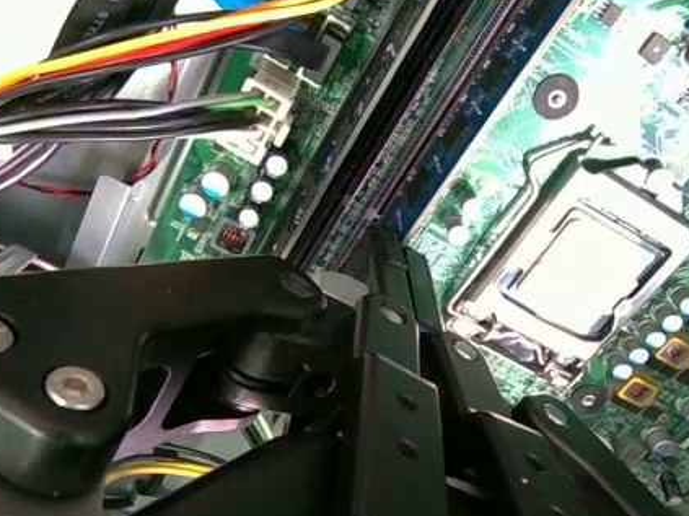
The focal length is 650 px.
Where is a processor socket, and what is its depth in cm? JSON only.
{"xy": [598, 236], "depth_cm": 18.7}
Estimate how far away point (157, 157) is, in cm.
19.5
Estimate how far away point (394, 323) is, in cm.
12.0
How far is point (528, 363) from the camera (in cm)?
21.4
